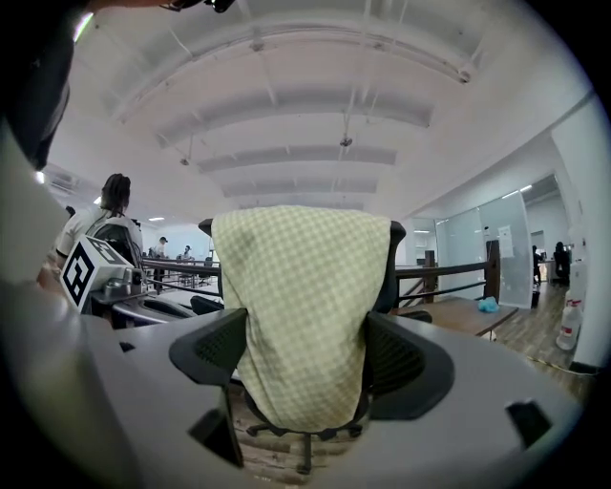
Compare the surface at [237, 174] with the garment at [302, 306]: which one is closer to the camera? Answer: The garment at [302, 306].
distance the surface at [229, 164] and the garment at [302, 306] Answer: Close to 446.7 centimeters.
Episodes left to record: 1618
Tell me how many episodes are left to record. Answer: 1618 episodes
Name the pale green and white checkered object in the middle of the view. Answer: A cloth
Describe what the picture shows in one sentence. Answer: A fisheye view of a bright, white-ceilinged indoor workspace, with a checkered cloth draped over an office chair in the centre and people in the background at left.
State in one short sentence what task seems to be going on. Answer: The gripper seems to be handling a cloth at an office chair, either placing it there or picking it up.
